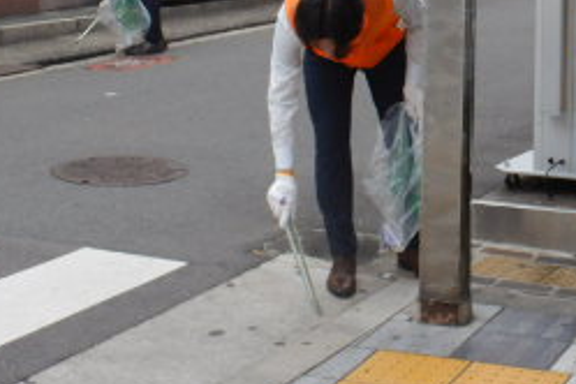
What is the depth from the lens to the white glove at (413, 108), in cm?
515.0
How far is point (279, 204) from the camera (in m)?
4.830
